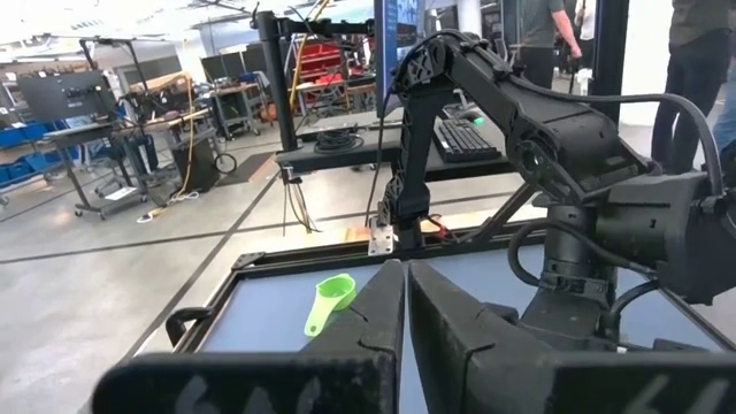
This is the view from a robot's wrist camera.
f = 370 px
**Question:** For the log: distance between point column 236, row 32 and point column 137, row 299 in meters?
**Answer:** 4.20

**Question:** which one closer to camera, point column 570, row 209 or point column 236, row 32?
**Answer:** point column 570, row 209

**Question:** Can you measure point column 145, row 305 to point column 702, row 342 in meters?
**Answer:** 2.73

**Question:** At what distance from the camera does point column 137, row 299 appear in meters?
**Answer:** 2.47

**Question:** For my depth test, please say which of point column 159, row 235 and point column 702, row 342 is the farther object.
**Answer:** point column 159, row 235

**Question:** Tell me: point column 10, row 247 or point column 145, row 305, which is nearer the camera?
**Answer:** point column 145, row 305

